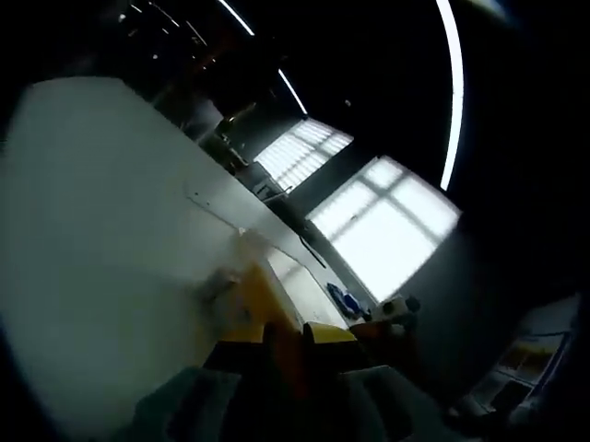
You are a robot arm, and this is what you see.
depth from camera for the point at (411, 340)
25.1 cm

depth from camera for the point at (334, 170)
312.3 cm

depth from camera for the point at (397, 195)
244.5 cm

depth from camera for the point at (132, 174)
21.3 cm

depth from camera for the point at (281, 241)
85.1 cm

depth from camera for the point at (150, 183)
25.1 cm

